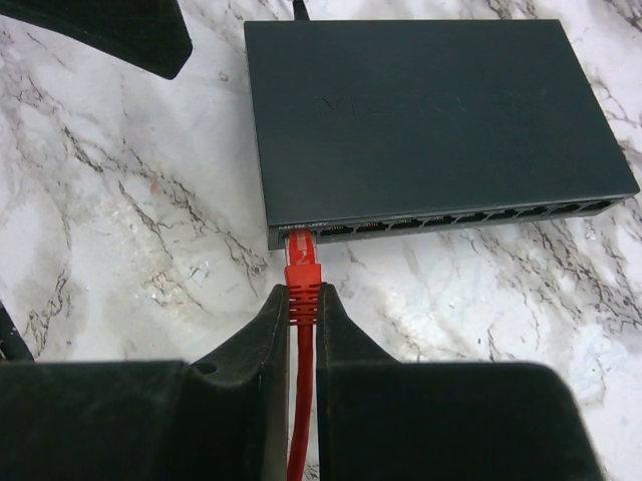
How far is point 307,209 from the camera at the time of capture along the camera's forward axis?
140 mm

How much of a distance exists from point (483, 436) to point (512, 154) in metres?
0.15

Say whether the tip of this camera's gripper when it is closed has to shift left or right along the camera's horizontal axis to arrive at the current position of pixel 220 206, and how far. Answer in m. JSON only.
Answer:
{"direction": "left", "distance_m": 0.046}

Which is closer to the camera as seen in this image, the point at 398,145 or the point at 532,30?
the point at 398,145

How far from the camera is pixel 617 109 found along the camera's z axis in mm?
221

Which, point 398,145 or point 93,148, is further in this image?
point 93,148

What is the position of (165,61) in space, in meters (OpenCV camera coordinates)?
(-0.043, -0.049, 0.106)

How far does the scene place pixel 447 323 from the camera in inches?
7.92

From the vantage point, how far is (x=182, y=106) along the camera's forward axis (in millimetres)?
205

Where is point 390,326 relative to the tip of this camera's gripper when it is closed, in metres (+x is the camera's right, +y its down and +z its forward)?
(0.040, 0.023, 0.050)

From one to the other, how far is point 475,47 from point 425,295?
0.12 meters

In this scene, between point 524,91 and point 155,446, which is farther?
point 524,91

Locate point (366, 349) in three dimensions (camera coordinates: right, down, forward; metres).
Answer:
(0.009, 0.023, 0.086)

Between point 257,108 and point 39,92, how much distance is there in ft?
0.43

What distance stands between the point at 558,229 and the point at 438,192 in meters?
0.10

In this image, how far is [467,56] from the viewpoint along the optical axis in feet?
0.57

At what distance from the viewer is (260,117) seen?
0.15 m

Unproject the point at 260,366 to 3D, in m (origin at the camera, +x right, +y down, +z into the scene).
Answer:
(-0.012, 0.024, 0.075)

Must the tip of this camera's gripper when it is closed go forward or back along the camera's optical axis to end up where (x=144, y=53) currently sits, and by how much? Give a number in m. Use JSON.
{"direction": "back", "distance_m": 0.047}

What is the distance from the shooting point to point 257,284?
0.646 feet

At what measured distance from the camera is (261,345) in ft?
0.29

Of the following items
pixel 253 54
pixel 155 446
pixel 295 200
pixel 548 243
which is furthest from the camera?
pixel 548 243

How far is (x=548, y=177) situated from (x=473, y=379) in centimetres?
15.4

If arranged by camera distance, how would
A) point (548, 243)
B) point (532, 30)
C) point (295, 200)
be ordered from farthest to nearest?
point (548, 243)
point (532, 30)
point (295, 200)

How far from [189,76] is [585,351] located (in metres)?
0.25

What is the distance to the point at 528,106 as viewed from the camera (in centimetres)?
17.0

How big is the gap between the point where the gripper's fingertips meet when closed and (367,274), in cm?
6.0
